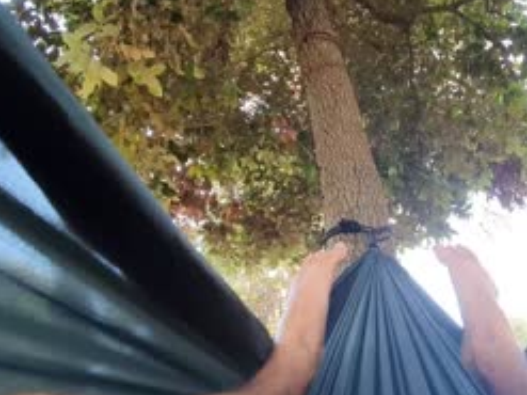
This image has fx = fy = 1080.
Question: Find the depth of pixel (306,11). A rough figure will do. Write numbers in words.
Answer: six hundred eleven centimetres

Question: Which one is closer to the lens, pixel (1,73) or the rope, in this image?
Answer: pixel (1,73)

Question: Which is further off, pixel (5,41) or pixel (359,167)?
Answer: pixel (359,167)

